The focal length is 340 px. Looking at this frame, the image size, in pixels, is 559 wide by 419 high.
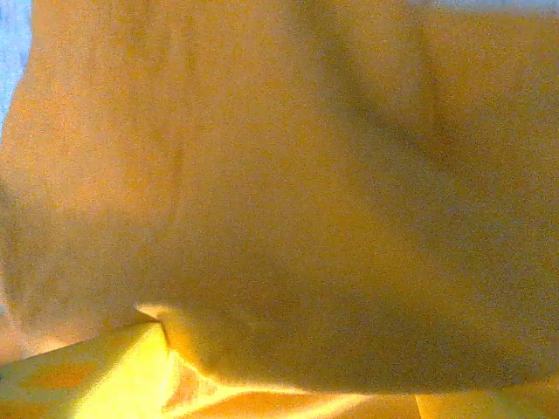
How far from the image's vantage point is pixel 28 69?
12.0 cm

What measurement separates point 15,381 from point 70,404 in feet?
0.053

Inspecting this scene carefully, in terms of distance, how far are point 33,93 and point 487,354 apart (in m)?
0.159

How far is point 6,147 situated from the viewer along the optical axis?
4.94 inches

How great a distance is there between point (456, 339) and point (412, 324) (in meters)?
0.011

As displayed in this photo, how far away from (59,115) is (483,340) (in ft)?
0.474

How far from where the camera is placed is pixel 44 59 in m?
0.117

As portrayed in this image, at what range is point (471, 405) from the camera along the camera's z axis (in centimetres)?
6.3

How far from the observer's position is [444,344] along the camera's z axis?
0.261ft

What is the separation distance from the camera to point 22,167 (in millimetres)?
124

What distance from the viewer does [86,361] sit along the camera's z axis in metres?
0.070

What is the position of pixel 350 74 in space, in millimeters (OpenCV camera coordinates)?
(18, -37, 90)

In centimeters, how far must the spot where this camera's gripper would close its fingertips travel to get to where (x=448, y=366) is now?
4.0

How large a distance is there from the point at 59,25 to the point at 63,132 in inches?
1.36

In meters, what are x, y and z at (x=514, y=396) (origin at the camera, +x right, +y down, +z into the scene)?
(0.039, 0.031, 0.057)

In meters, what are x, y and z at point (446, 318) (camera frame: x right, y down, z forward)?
(0.041, 0.026, 0.085)

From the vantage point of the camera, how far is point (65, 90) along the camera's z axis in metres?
0.116

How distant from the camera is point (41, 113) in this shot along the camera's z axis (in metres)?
0.120

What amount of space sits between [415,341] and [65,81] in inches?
5.36
